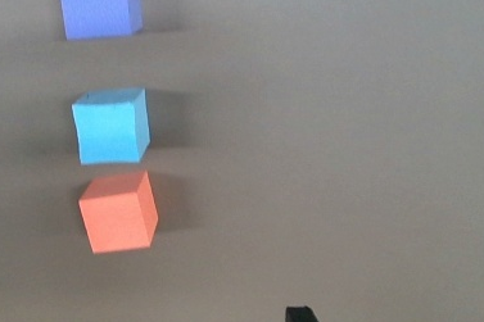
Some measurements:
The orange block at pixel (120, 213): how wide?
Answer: ~7.5 cm.
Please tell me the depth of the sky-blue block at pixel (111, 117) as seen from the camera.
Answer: ~46.5 cm.
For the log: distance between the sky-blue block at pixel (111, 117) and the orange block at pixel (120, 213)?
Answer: ~10.1 cm.
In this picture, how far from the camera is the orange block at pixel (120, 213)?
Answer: ~49.8 cm.
